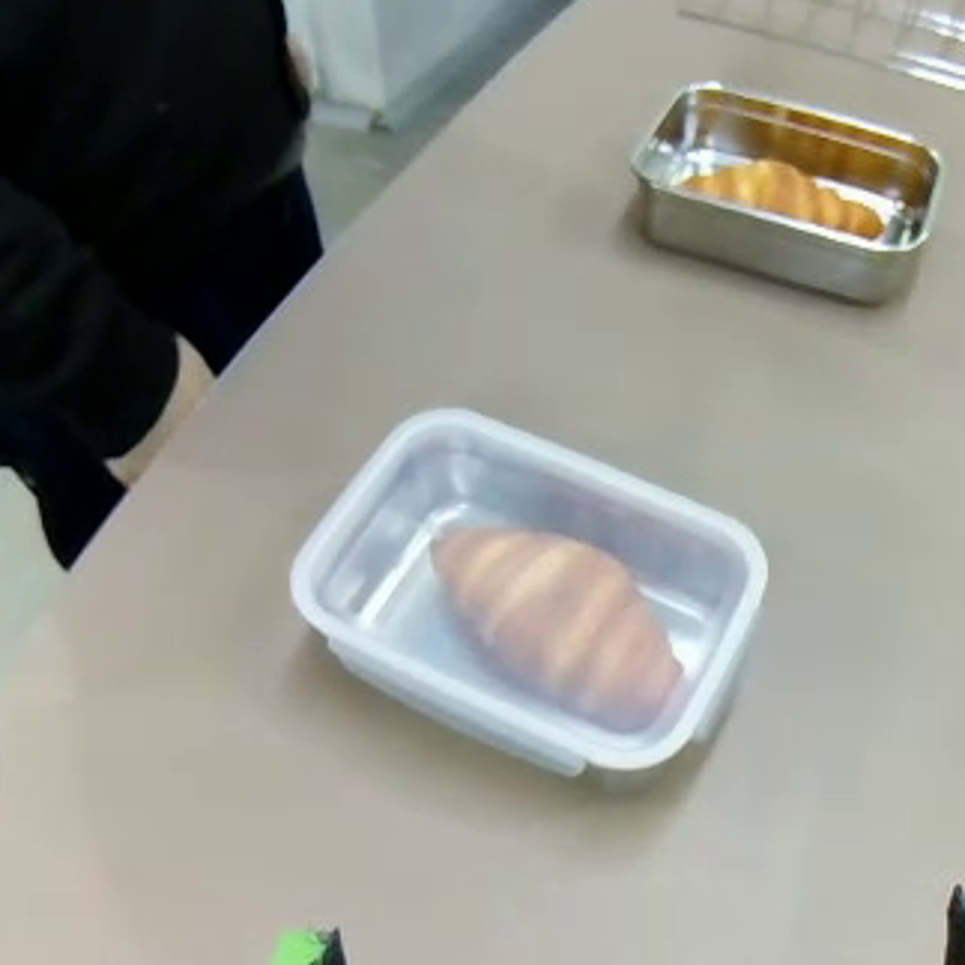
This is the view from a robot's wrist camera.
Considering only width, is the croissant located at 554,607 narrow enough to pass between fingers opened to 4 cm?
no
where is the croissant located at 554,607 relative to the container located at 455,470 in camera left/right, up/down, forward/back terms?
right by 5.3 cm, down by 6.9 cm, back by 5.9 cm
